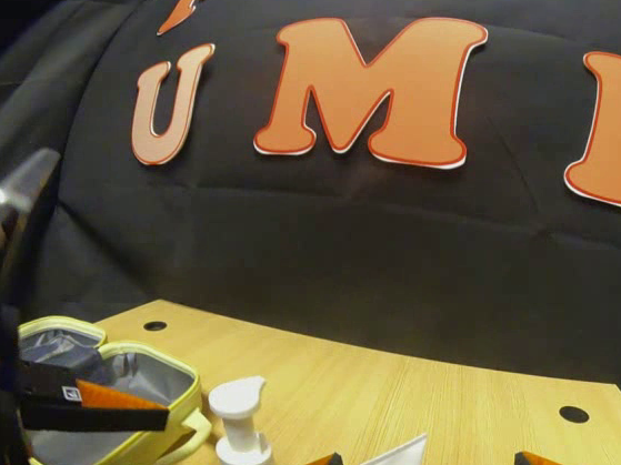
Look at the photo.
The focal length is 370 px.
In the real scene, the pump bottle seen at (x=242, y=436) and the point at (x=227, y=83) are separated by 26.2 inches, point to point.
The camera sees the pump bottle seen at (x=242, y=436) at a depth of 8.2 inches.
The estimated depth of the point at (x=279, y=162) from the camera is 24.1 inches.
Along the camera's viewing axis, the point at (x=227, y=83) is 25.3 inches out.
